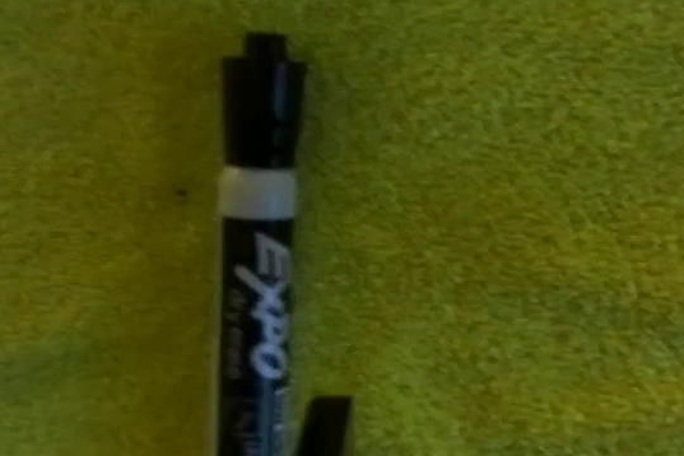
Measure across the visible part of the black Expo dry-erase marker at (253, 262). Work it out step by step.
Physical size: about 1.6 cm
Endpoints: (220, 262), (294, 264)
Size in pixels = sqrt((294 - 220)^2 + (264 - 262)^2) = 74 px
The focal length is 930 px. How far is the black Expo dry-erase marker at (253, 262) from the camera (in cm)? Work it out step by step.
Distance = focal length * physical size / size in pixels = 930 * 1.6 / 74 = 20.1 cm
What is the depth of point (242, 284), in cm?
21.0
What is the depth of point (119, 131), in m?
0.227
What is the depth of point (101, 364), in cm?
24.3
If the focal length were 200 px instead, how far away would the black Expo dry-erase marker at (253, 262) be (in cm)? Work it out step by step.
Distance = focal length * physical size / size in pixels = 200 * 1.6 / 74 = 4.3 cm
